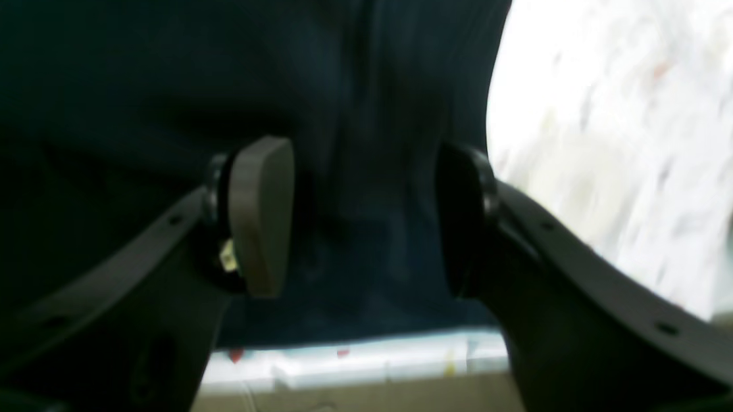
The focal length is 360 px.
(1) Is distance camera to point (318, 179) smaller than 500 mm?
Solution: yes
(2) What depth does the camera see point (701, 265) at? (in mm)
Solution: 243 mm
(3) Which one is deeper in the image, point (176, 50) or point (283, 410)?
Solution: point (283, 410)
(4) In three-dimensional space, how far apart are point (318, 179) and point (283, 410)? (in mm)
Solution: 146 mm
